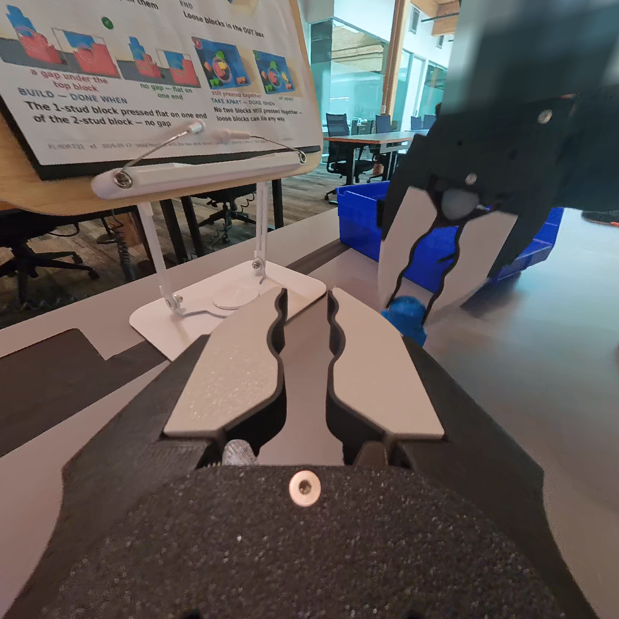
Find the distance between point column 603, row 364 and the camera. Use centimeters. 26.7
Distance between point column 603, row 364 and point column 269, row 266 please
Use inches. 16.9
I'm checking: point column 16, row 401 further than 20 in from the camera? no
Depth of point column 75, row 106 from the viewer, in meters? 0.173
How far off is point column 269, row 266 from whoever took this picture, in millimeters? 440
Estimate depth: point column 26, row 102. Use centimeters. 15.7
